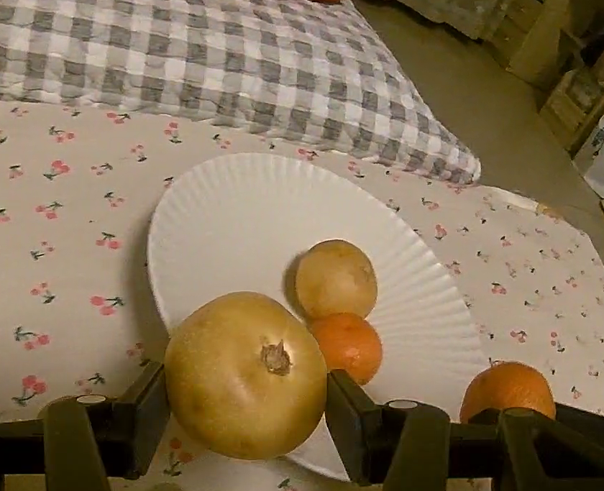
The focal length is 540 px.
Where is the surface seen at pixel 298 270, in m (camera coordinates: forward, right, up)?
(0.299, -0.002, -0.014)

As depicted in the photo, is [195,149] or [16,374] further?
[195,149]

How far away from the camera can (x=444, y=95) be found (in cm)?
165.5

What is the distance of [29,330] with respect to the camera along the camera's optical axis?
0.239 metres

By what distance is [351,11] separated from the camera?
57.0 cm

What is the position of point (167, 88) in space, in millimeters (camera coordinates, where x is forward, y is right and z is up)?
(375, -97, 117)

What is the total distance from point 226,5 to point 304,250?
0.768 ft

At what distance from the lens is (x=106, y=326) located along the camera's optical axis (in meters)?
0.259

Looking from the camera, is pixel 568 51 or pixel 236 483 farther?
pixel 568 51

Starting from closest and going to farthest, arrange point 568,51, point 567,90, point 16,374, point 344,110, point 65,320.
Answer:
point 16,374, point 65,320, point 344,110, point 567,90, point 568,51

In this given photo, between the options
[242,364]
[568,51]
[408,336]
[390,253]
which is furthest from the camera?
[568,51]

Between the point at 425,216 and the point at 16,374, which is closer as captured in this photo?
the point at 16,374

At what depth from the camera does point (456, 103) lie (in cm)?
164.5

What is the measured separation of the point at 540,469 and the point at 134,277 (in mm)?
250

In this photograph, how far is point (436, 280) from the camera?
34.7 cm

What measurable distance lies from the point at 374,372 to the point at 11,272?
199 millimetres

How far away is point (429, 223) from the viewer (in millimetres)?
435

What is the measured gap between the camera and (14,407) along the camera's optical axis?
0.687ft

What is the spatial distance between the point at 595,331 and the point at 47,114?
1.597 feet

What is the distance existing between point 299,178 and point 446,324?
0.132 metres

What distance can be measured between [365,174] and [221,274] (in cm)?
19.5

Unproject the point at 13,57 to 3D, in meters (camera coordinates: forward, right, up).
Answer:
(0.322, -0.200, 0.135)

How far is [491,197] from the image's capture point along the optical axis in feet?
1.663
